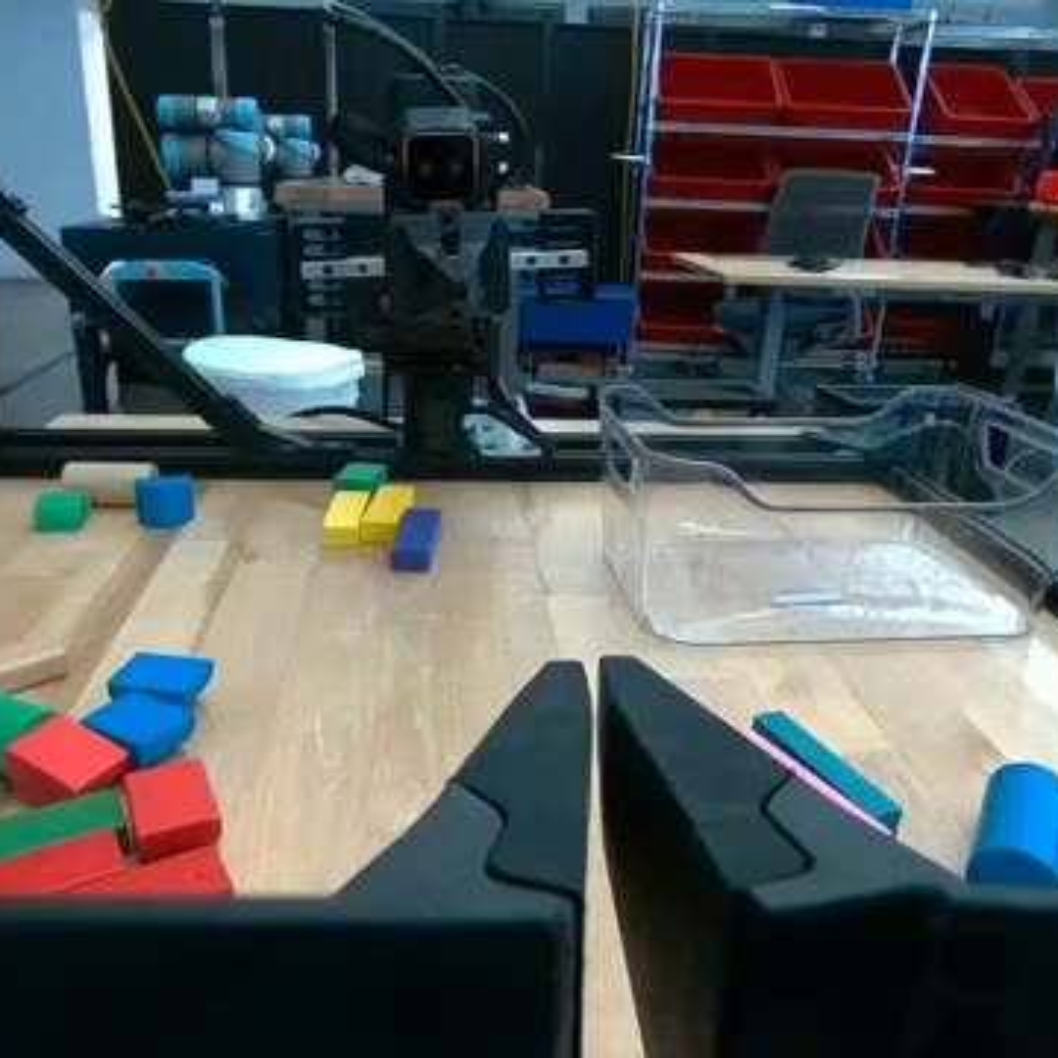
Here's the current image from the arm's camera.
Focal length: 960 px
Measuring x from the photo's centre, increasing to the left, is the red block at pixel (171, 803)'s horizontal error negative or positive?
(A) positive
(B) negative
A
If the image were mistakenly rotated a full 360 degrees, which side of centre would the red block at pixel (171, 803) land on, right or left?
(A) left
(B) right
A
